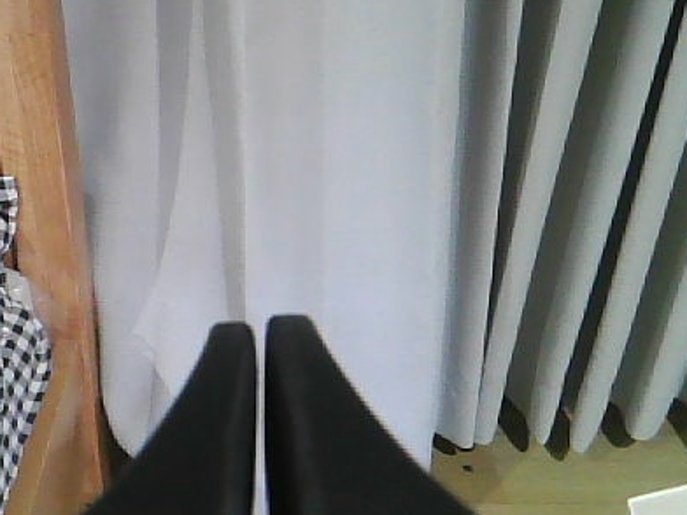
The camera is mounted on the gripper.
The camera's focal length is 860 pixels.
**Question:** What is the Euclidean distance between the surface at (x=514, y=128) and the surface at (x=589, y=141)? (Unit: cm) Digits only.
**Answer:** 10.4

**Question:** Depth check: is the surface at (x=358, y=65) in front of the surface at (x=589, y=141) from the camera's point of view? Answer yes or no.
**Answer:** yes

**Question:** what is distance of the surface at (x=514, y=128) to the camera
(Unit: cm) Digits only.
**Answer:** 107.8

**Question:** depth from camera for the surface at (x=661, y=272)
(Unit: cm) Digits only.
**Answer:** 125.0

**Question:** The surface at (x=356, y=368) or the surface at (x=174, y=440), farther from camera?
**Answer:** surface at (x=356, y=368)

